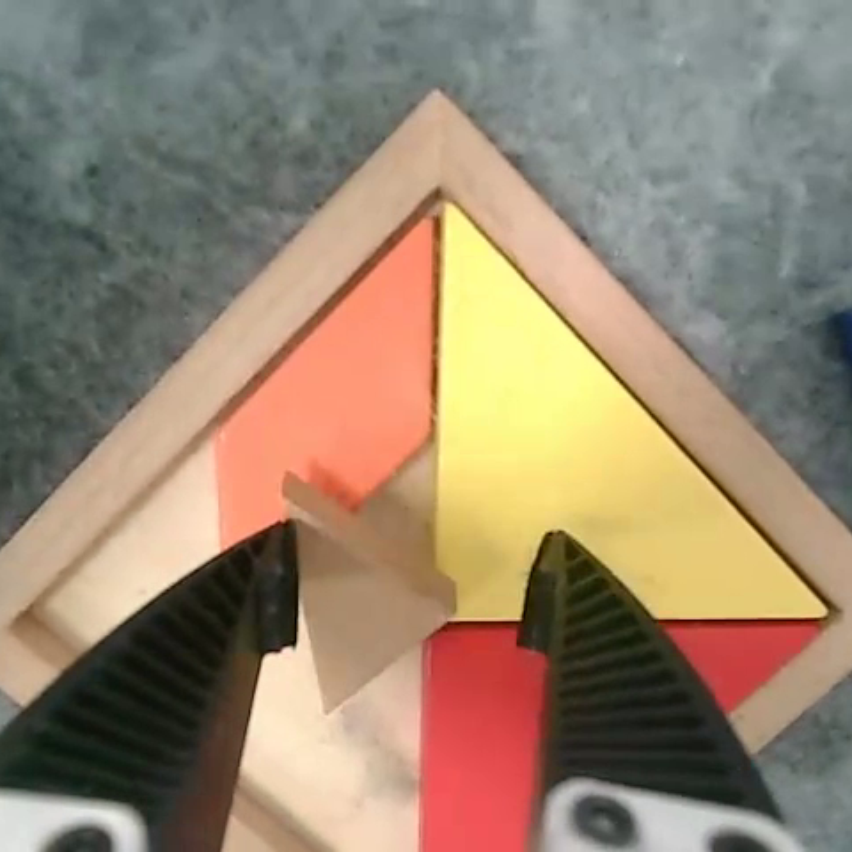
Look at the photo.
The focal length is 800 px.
Query: Jaw opening for the orange parallelogram at pixel <329, 400>? [centimeters] Number only.
Result: 2.6
Query: Longest side of the orange parallelogram at pixel <329, 400> — how long? [centimeters] Number only.
Result: 5.2
Query: What is the Euclidean distance between the square wooden tray at pixel <116, 489> and the orange parallelogram at pixel <329, 400>? [centimeters] Number only.
Result: 3.9
